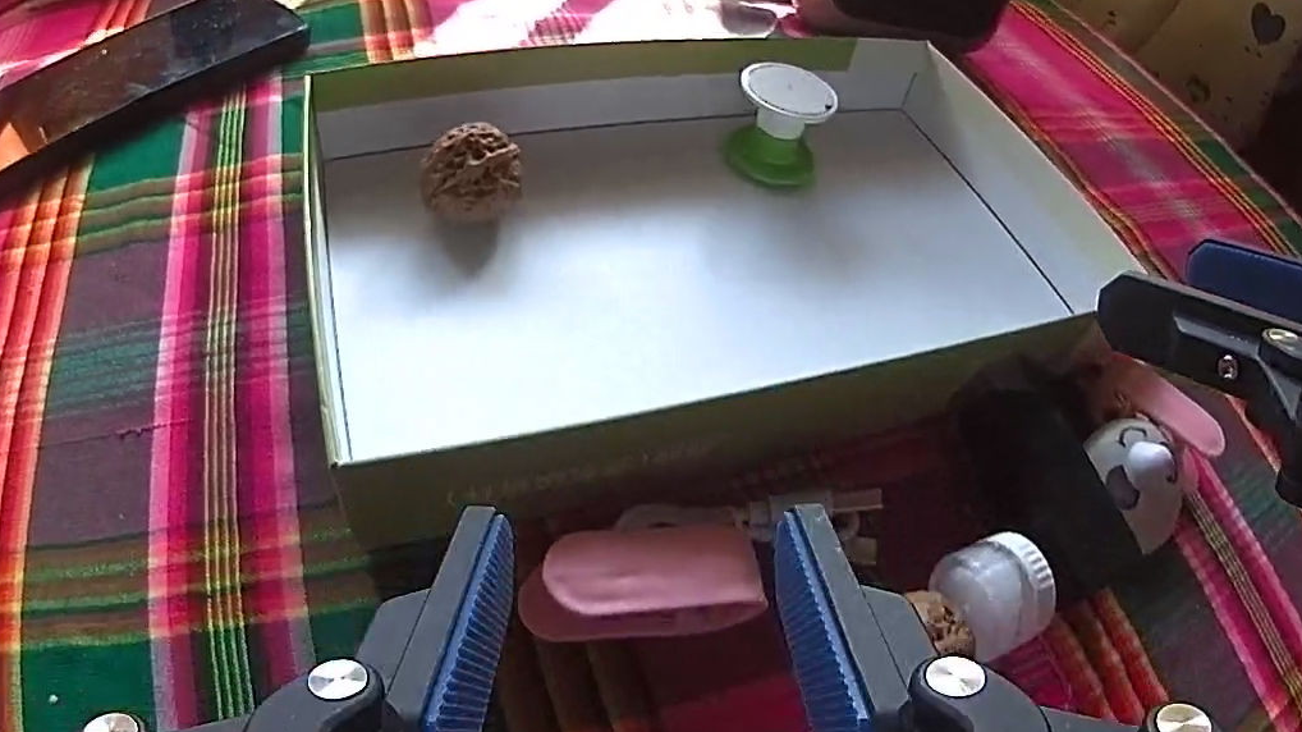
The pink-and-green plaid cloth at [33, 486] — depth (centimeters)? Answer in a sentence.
The z-distance from the camera to the pink-and-green plaid cloth at [33, 486] is 15.6 cm.
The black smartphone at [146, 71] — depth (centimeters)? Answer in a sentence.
The z-distance from the camera to the black smartphone at [146, 71] is 25.8 cm.
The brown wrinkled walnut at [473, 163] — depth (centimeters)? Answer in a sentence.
The z-distance from the camera to the brown wrinkled walnut at [473, 163] is 21.7 cm.
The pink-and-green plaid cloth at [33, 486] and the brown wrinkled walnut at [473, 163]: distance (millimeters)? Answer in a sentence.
distance from the pink-and-green plaid cloth at [33, 486] to the brown wrinkled walnut at [473, 163] is roughly 152 mm
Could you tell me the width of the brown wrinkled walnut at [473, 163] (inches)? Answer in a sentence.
To fit around the brown wrinkled walnut at [473, 163], the fingers should spread 1.2 in.
